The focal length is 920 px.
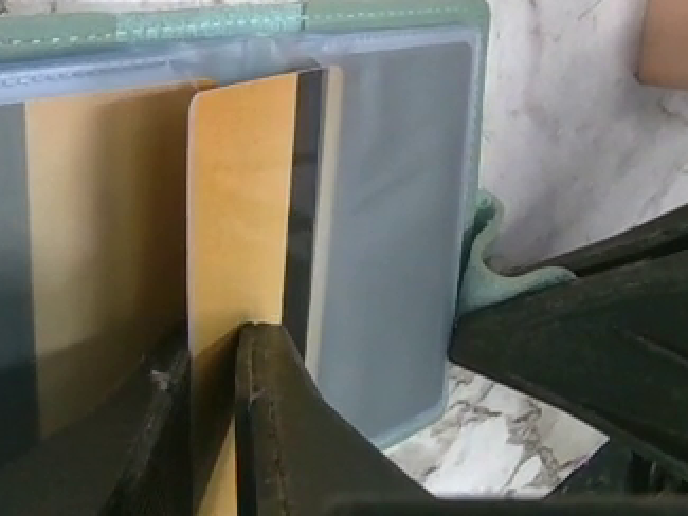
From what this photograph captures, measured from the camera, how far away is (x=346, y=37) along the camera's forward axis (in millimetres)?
168

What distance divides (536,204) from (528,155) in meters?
0.016

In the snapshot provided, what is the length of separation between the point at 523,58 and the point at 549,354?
0.073 meters

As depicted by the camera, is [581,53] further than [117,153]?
Yes

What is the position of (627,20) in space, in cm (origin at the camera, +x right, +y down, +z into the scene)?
(8.0, -6.7, 26.4)

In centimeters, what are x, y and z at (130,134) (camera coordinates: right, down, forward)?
(-3.3, -1.9, 13.8)

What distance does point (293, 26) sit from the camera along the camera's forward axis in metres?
0.160

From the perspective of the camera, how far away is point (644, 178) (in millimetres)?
302

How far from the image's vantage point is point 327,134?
16.7 cm

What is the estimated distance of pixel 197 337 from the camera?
14.2 centimetres

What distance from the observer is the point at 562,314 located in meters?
0.208

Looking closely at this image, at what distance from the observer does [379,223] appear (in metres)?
0.188

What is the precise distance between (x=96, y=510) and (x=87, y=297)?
2.80 inches

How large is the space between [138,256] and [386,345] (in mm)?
72

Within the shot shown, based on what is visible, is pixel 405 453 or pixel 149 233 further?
pixel 405 453

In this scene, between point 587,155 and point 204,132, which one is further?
point 587,155

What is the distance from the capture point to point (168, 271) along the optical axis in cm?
15.3

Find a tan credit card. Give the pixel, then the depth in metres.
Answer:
[242,199], 0.146 metres
